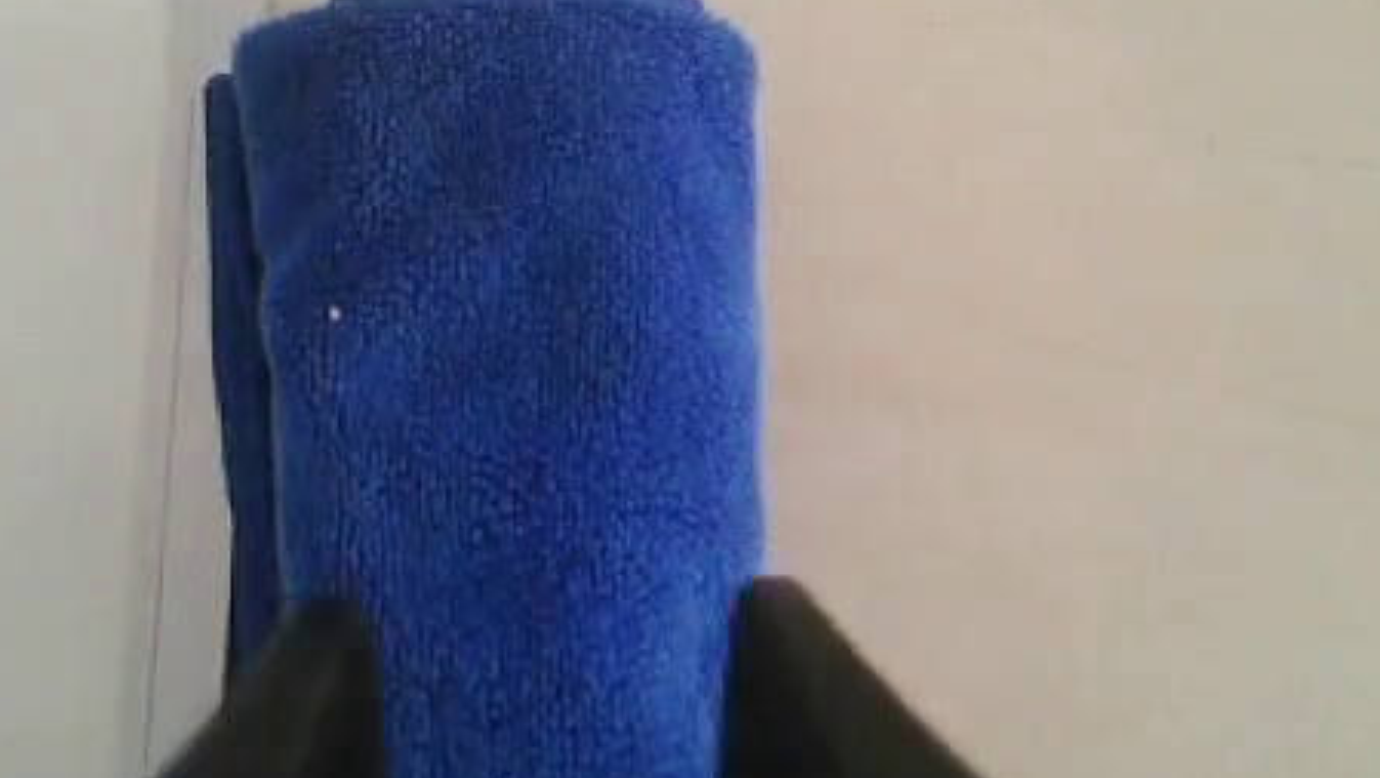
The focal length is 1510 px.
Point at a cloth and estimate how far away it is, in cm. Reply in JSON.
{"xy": [484, 176], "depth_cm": 18.5}
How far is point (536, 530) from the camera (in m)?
0.176
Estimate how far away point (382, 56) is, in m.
0.190
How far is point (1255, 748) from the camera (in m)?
0.219
